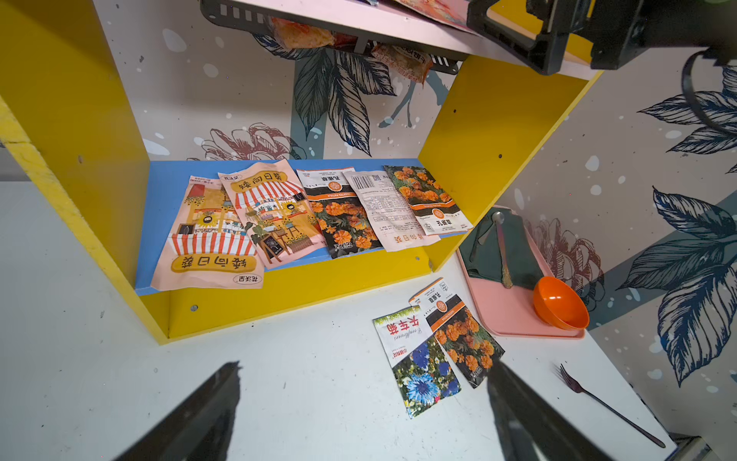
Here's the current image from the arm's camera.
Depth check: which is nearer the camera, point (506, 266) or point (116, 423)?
point (116, 423)
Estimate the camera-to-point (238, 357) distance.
roughly 378 millimeters
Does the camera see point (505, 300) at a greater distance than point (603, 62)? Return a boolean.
true
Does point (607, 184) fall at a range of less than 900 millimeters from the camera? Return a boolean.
true
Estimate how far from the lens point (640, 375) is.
roughly 584 millimeters
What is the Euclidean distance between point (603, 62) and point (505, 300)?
roughly 534 millimeters
